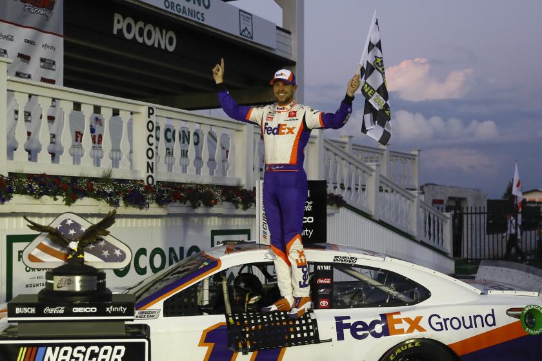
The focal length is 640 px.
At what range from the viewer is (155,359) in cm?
447

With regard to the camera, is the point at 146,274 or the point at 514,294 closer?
the point at 514,294

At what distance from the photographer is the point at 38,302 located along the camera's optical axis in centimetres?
422

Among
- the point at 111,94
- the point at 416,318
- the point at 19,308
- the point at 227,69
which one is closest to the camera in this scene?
the point at 19,308

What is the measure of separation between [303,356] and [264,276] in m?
1.04

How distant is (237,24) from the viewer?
1659cm

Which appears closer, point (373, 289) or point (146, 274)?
point (373, 289)

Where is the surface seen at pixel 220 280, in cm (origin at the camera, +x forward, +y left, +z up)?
(493, 39, -77)

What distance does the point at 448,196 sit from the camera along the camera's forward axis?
1048 inches

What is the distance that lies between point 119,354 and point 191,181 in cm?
521

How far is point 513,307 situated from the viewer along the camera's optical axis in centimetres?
508

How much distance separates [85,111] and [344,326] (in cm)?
464

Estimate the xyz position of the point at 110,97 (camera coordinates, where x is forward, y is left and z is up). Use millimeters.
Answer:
(8234, 2070, 1075)

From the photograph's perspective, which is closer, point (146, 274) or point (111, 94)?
point (146, 274)

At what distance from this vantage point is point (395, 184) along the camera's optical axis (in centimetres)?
1571

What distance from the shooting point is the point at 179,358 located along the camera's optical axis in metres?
4.54

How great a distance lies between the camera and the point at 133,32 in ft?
47.8

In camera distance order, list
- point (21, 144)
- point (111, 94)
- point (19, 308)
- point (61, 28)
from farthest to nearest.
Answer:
point (111, 94), point (61, 28), point (21, 144), point (19, 308)

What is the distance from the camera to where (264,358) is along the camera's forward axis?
467cm

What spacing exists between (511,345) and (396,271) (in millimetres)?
1058

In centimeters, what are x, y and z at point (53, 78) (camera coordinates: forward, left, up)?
(1117, 380, 178)

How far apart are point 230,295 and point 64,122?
3.80 meters

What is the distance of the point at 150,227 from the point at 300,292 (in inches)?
154
